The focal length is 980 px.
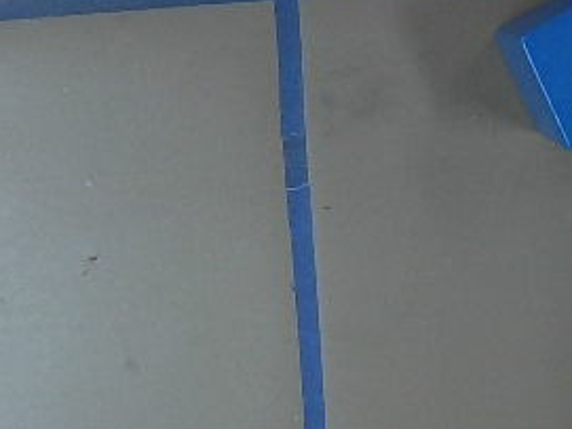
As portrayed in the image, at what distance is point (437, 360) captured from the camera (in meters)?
0.448

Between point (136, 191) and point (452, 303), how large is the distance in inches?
5.90

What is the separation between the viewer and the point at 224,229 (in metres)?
0.436

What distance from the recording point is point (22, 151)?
1.409 ft

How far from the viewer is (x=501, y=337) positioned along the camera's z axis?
0.445 meters

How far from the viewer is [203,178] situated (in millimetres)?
431

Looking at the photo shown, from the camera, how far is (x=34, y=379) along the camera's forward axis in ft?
1.484

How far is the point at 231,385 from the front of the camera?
452 mm

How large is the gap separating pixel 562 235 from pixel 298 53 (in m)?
0.141

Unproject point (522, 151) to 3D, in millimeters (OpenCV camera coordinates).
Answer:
(102, -27, 426)

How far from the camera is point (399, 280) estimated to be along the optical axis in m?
0.440

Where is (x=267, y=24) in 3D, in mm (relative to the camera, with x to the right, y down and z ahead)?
(-8, -79, 417)

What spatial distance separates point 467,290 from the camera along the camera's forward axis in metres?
0.440

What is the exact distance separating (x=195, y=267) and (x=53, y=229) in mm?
64

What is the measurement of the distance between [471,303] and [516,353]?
1.29 inches

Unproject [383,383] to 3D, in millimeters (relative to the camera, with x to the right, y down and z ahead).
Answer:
(45, 78, 451)

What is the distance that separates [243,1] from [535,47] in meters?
0.122

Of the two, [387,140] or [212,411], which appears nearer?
[387,140]

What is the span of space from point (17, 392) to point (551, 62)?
0.276 m
